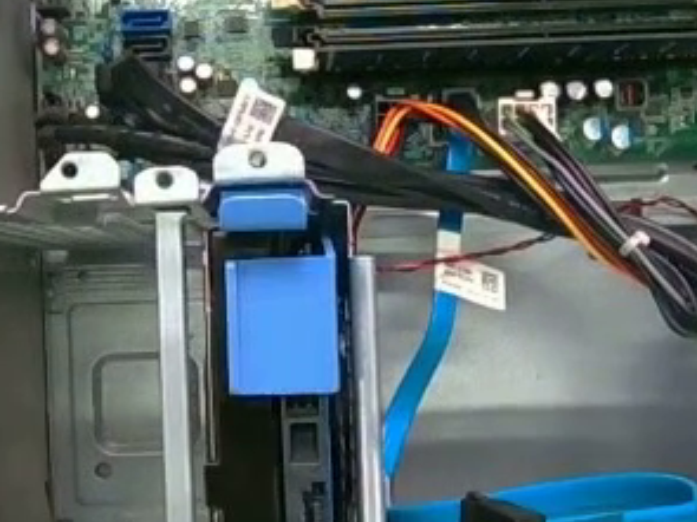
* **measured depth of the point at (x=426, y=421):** 34.1 centimetres
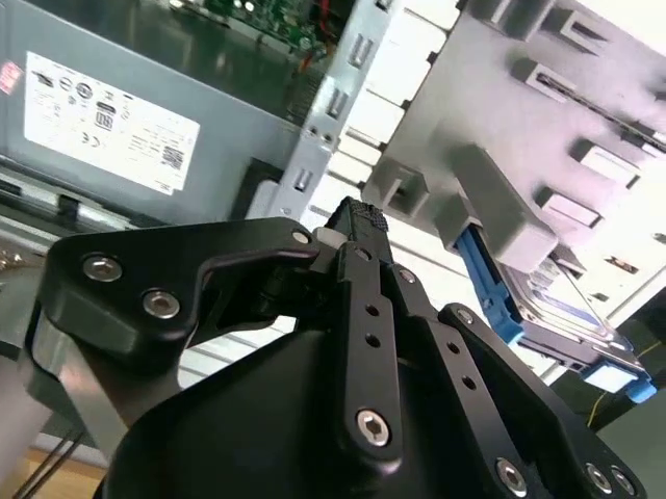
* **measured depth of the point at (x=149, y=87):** 18.4 centimetres
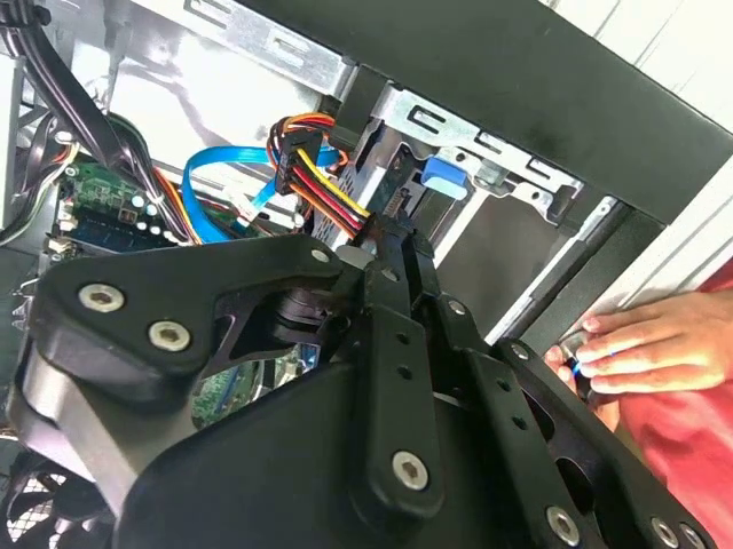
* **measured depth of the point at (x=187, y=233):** 26.5 centimetres
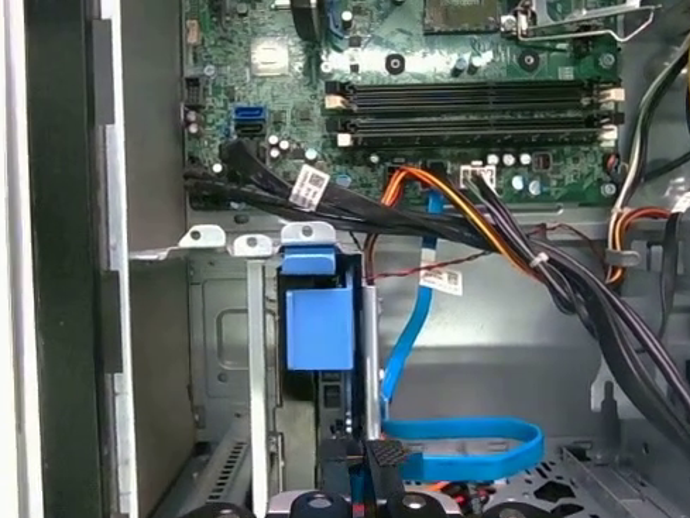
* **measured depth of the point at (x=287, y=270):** 17.6 centimetres
